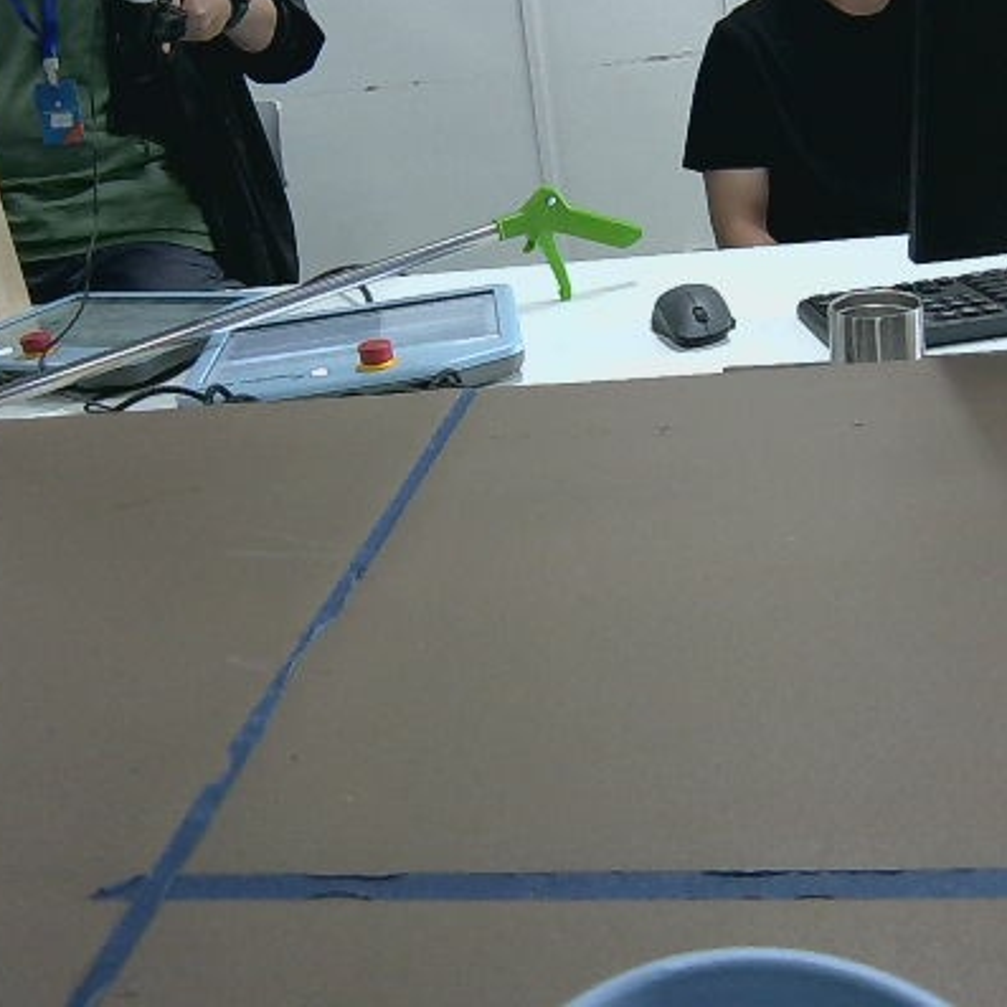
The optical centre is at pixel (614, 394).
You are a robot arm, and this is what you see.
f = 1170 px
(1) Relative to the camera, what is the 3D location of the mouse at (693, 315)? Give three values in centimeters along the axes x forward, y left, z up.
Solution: [105.9, -7.2, 7.1]
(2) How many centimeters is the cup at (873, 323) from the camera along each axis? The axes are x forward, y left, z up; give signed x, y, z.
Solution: [70.5, -15.6, 4.3]
